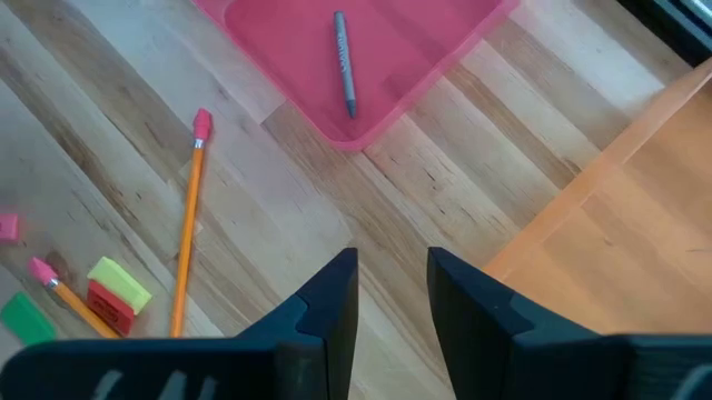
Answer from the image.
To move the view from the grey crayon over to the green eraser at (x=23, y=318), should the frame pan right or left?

left

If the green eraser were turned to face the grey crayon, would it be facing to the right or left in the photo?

right

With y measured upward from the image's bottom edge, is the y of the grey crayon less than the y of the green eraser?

no

